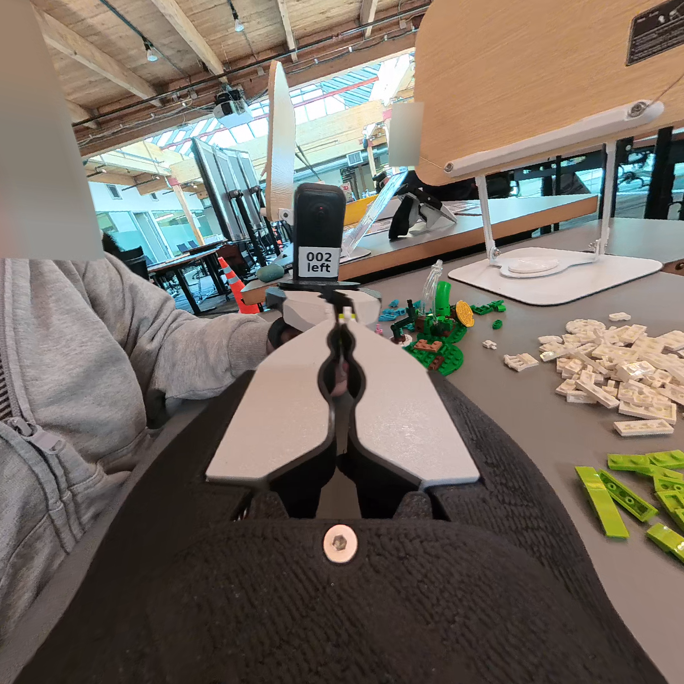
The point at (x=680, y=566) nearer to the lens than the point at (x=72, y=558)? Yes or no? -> yes
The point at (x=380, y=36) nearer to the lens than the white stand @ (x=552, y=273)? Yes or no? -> no
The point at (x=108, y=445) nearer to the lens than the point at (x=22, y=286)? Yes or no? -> no
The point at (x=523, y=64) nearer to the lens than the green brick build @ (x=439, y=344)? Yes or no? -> no
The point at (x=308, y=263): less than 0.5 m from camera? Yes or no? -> yes
